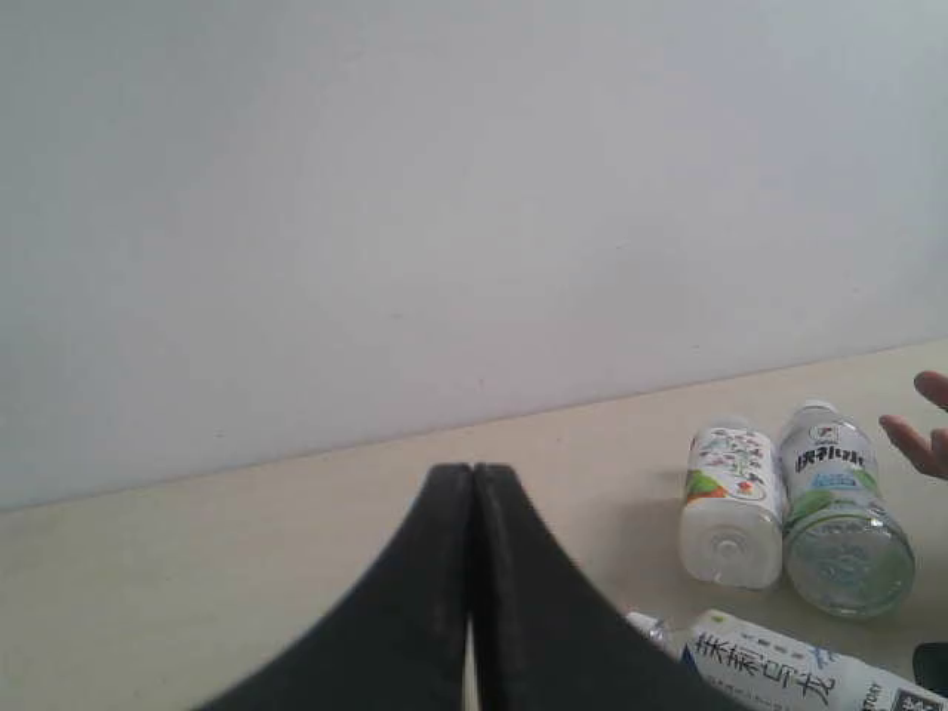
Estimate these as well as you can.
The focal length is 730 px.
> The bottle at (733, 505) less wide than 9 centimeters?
yes
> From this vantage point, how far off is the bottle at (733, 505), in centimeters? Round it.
Close to 46 centimeters.
